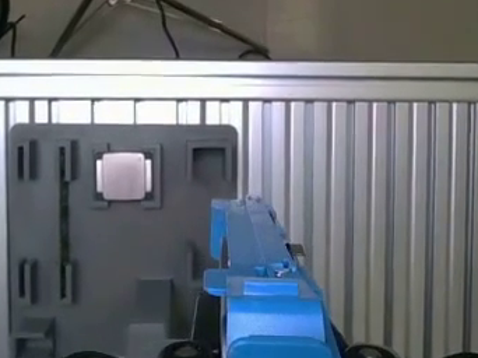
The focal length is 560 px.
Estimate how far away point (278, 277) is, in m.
0.130
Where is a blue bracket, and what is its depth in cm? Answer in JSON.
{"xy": [274, 319], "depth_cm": 11.4}
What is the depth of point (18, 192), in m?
0.497
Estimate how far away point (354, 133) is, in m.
0.532
